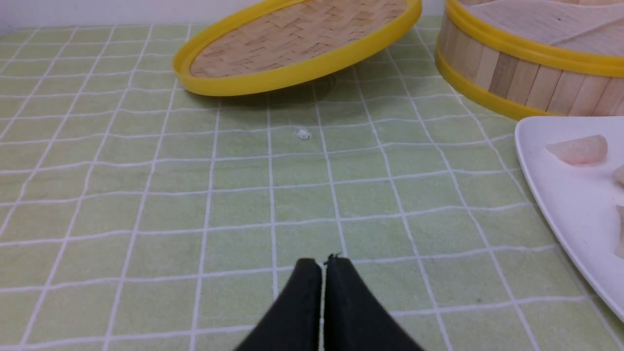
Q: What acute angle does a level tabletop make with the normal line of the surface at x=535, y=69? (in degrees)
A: 4 deg
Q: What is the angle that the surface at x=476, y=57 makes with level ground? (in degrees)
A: 88 deg
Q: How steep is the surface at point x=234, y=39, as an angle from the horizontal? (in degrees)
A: 3 deg
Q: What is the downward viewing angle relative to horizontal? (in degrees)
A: 41 deg
